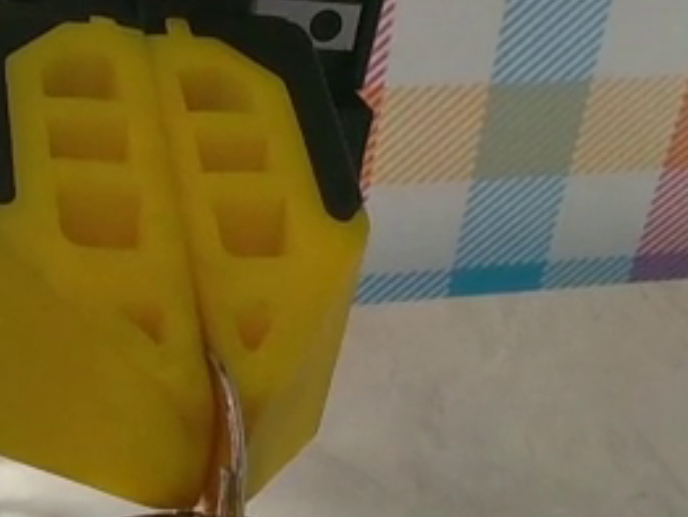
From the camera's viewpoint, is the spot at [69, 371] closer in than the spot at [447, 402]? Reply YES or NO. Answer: YES
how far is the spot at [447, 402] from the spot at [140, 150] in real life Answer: about 64.4 cm
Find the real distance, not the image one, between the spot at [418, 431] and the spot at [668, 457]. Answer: about 16.5 cm
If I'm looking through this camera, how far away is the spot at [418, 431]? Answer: about 72.0 cm
